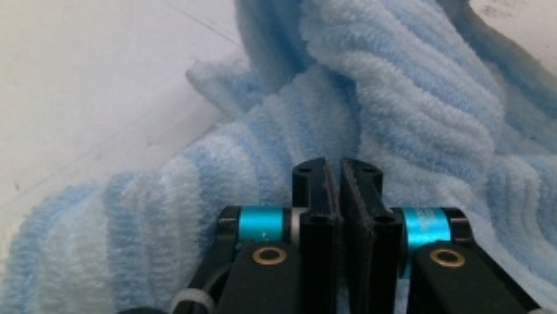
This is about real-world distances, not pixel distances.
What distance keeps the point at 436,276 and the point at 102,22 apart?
0.690 ft

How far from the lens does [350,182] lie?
91 mm

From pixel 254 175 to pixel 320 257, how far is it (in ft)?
0.118

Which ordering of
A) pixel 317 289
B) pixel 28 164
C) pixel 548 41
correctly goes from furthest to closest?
pixel 548 41 → pixel 28 164 → pixel 317 289

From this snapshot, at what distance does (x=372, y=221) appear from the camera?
2.99 inches

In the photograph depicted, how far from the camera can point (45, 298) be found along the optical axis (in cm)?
8.8

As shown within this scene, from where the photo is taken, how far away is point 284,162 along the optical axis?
116 millimetres

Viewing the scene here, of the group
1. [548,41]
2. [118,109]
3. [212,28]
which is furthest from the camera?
[548,41]

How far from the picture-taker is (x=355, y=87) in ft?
0.391

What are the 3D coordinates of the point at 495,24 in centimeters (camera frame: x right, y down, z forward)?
(15.0, -9.1, 27.2)

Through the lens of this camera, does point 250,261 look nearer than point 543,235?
Yes

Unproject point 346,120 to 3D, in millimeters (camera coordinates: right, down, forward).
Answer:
(21, -11, 120)

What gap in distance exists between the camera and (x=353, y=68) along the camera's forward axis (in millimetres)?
108

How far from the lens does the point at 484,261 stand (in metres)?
0.074

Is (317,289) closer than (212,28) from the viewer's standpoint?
Yes

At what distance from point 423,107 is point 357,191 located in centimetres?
3.8

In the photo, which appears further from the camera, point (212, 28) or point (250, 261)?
point (212, 28)

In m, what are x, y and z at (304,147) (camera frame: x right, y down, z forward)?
(0.008, -0.003, 0.120)

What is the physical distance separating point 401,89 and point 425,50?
0.99 inches

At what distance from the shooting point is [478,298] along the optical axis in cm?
5.8

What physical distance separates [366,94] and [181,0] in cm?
17.0

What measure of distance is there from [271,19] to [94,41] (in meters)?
0.106

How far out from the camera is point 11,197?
141 millimetres
